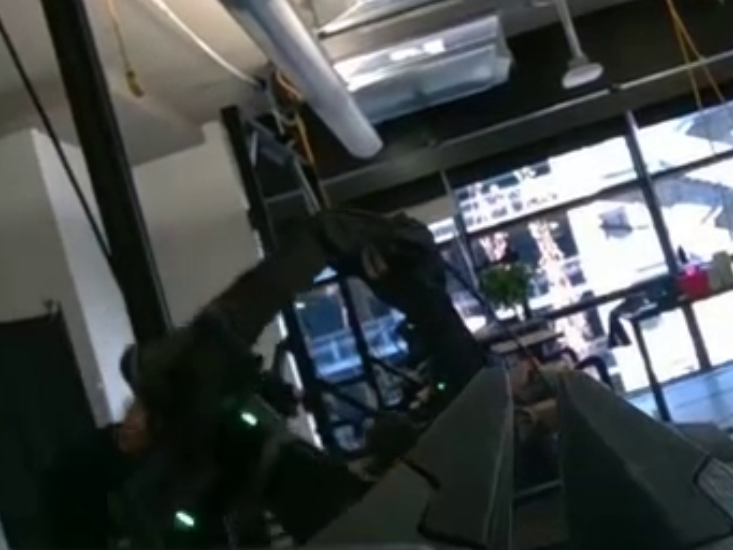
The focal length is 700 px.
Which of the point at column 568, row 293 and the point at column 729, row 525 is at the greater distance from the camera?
the point at column 568, row 293
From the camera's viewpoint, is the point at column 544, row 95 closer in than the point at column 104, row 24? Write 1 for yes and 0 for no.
0
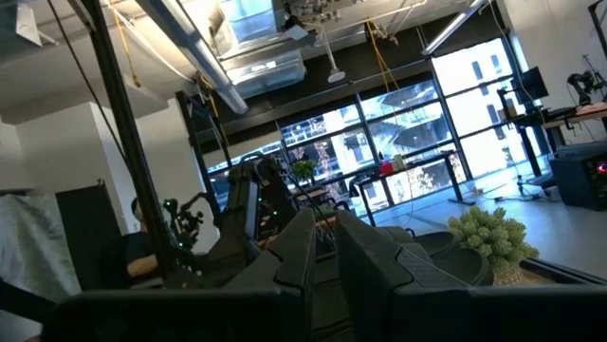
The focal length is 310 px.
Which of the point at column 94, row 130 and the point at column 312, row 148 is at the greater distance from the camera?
the point at column 312, row 148
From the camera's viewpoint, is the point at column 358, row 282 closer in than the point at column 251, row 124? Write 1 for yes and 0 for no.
1
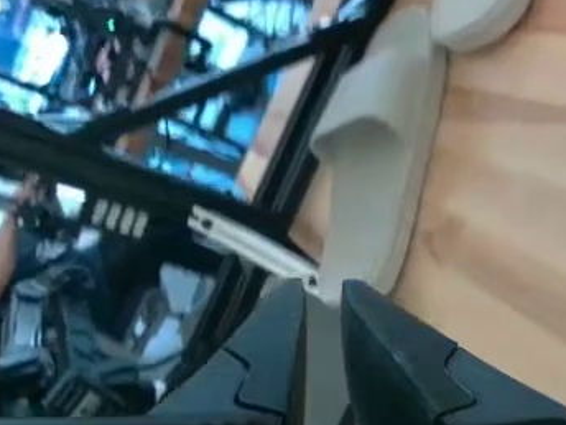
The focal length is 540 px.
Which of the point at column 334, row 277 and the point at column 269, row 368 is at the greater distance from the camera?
the point at column 334, row 277
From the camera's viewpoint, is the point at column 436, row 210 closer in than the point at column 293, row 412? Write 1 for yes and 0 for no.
0
